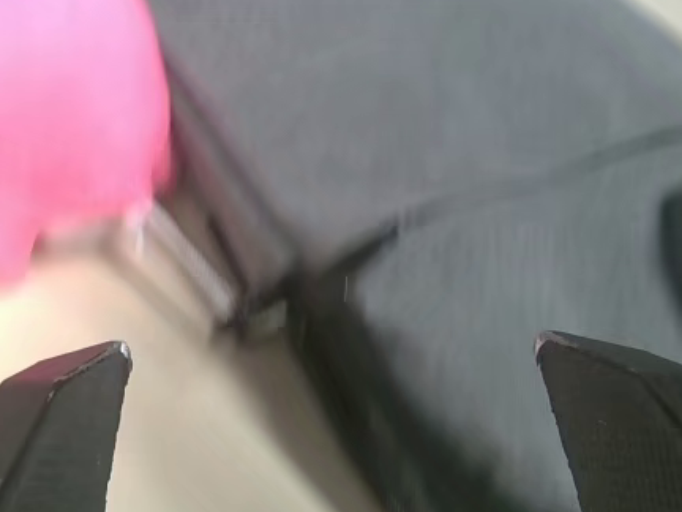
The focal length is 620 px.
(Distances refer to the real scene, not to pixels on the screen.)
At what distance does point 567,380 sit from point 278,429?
9.3 centimetres

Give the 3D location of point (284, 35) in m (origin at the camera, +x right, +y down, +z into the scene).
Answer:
(-0.019, -0.073, 0.213)

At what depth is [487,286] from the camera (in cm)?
17.4

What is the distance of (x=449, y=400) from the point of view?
0.494 ft

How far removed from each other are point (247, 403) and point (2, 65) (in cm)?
10.5

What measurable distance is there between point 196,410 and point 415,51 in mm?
145

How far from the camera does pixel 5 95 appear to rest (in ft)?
0.488

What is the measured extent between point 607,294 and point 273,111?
4.33 inches

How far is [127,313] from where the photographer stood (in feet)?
0.557

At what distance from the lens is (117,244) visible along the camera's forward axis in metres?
0.181

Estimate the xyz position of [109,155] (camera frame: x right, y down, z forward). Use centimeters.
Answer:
(-6.3, -2.7, 16.6)

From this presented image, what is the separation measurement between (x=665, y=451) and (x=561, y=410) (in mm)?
25

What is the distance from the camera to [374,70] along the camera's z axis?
0.215 meters

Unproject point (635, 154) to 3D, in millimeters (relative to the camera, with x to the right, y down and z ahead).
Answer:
(100, -34, 226)

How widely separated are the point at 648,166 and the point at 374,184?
0.337ft

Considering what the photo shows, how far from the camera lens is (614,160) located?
22.1 cm

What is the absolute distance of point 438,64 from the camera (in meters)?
0.228

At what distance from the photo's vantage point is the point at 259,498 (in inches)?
5.99
